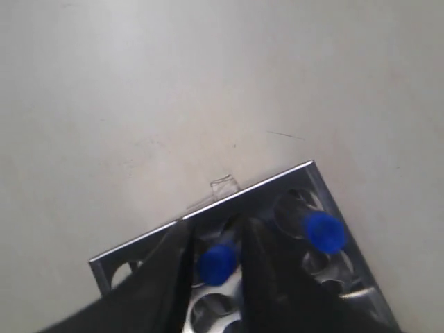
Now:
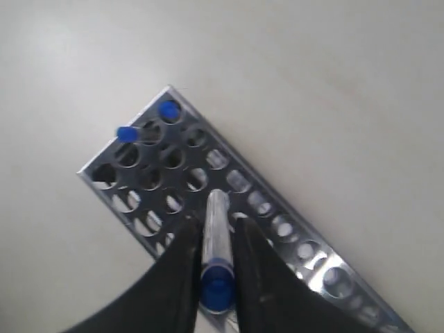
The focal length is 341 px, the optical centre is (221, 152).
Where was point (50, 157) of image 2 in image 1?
[48, 168]
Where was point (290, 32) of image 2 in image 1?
out of view
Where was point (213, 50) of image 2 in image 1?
[343, 91]
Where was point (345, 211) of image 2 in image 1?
out of view
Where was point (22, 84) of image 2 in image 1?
[44, 46]
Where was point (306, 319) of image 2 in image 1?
on the gripper
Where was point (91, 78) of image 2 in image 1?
[146, 70]
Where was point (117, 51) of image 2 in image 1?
[197, 43]
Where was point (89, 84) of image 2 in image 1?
[141, 78]
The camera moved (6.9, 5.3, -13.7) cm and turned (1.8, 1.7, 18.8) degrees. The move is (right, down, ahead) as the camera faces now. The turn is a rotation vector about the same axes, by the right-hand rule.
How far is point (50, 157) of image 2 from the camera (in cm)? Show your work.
Match in image 1: (48, 168)
Lens distortion: small
Corrected for the turn = (48, 168) rotated by (-1.8, -1.7, -18.8) degrees = (51, 237)
Disparity in y = 237 − 157 = 80 px
Pixels from centre = 237 − 152 = 85 px
Depth = (focal length × move down − pixels from centre × move ahead) / disparity = (341 × 5.3 − 85 × (-13.7)) / 80 = (1807.3 − (-1164.5)) / 80 = 2971.8 / 80 = 37.1 cm
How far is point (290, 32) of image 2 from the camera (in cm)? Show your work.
Match in image 1: out of view, so can't triangulate
Depth by eye ≈ 37.3 cm
